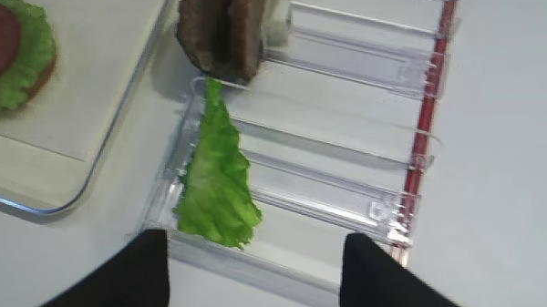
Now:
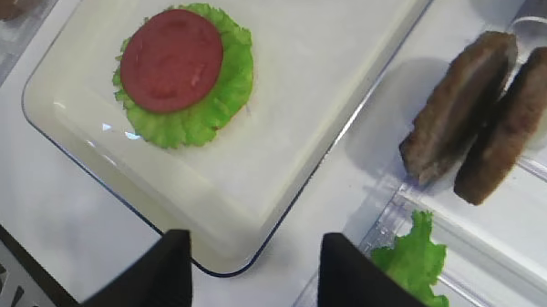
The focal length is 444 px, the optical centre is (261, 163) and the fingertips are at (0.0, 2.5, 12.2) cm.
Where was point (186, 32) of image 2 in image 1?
out of view
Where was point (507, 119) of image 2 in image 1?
out of view
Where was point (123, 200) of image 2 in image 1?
out of view
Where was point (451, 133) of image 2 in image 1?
[214, 22]
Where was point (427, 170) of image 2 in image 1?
[203, 54]
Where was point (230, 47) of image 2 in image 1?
[26, 23]
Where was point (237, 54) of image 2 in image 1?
[34, 26]
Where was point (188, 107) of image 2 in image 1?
out of view
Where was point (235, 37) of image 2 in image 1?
[30, 15]
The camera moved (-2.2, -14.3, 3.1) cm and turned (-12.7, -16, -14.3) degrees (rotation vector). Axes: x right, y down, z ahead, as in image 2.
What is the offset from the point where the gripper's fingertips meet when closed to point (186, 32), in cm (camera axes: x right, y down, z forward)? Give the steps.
In image 1: out of view, so can't triangulate
Depth by eye ≈ 34.2 cm
Right of the camera = (x - centre x) · depth / focal length = (186 - 261) · 34.2 / 444 = -5.8 cm
Down from the camera = (y - centre y) · depth / focal length = (32 - 163) · 34.2 / 444 = -10.1 cm
Offset = (right, down, depth) - fingertips = (-5.8, -10.1, 34.2) - (0.0, 2.5, 12.2) = (-5.8, -12.6, 22.0) cm
Between the fingers? no
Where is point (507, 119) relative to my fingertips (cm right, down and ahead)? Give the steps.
In image 1: out of view, so can't triangulate
Depth by eye ≈ 21.1 cm
Right of the camera = (x - centre x) · depth / focal length = (507 - 261) · 21.1 / 444 = 11.7 cm
Down from the camera = (y - centre y) · depth / focal length = (119 - 163) · 21.1 / 444 = -2.1 cm
Offset = (right, down, depth) - fingertips = (11.7, -2.1, 21.1) - (0.0, 2.5, 12.2) = (11.7, -4.6, 8.9) cm
Between the fingers? no
